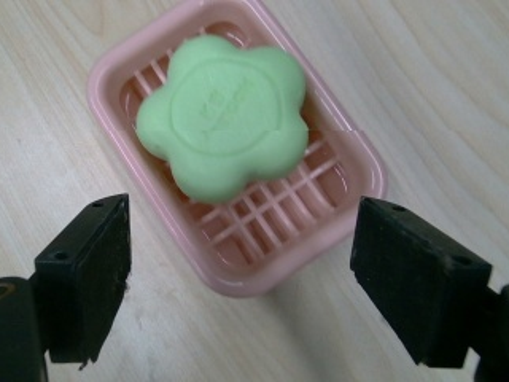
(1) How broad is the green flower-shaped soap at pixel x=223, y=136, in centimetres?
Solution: 5.6 cm
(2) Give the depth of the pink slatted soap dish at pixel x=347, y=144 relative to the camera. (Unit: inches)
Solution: 5.5 in
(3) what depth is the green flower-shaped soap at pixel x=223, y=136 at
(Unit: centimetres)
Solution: 12.0 cm
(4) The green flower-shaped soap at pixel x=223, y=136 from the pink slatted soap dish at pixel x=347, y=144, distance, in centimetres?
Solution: 5.5 cm
